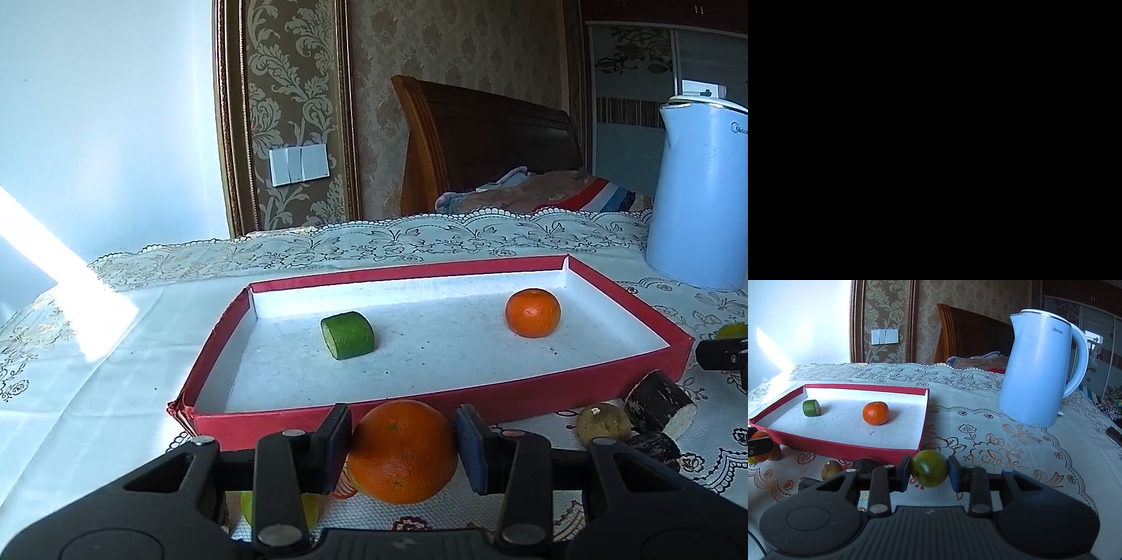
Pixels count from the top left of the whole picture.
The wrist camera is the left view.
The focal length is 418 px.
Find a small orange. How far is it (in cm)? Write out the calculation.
Pixel: (532, 311)
Endpoints: (532, 287), (532, 338)
Size in the image = 338 − 287 = 51 px
Actual size ≈ 4.0 cm
Depth = focal length × actual size ÷ size in the image = 418 × 4.0 ÷ 51 = 32.8 cm
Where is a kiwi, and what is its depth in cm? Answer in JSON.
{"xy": [602, 422], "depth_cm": 20.1}
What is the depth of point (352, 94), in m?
1.083
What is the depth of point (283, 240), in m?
0.643
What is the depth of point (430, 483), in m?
0.132
